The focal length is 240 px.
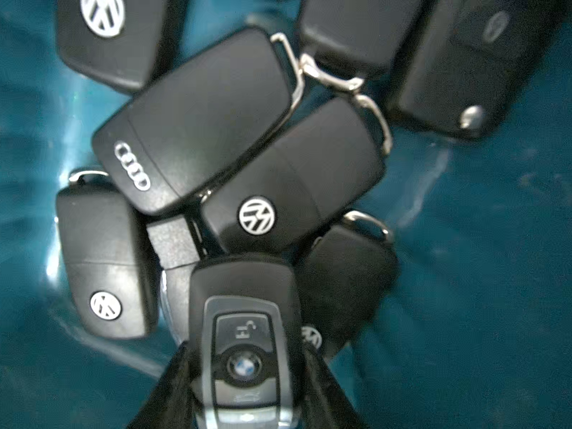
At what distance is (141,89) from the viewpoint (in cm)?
6.7

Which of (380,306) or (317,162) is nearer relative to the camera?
(317,162)

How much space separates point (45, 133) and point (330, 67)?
0.11m

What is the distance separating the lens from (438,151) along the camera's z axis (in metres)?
0.09

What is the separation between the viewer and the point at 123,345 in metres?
0.11

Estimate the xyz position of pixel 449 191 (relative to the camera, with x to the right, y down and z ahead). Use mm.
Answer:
(56, -8, 92)

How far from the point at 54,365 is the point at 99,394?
0.072ft

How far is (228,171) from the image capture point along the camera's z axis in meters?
0.07

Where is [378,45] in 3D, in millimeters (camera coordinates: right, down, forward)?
(24, -42, 68)

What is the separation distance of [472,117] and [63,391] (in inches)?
6.65

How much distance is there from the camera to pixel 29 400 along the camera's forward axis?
7.7 cm

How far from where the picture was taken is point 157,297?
0.312 ft

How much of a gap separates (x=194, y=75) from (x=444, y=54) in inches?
2.69

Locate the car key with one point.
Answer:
(244,315)

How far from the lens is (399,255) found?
0.10 m

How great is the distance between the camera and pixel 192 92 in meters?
0.07
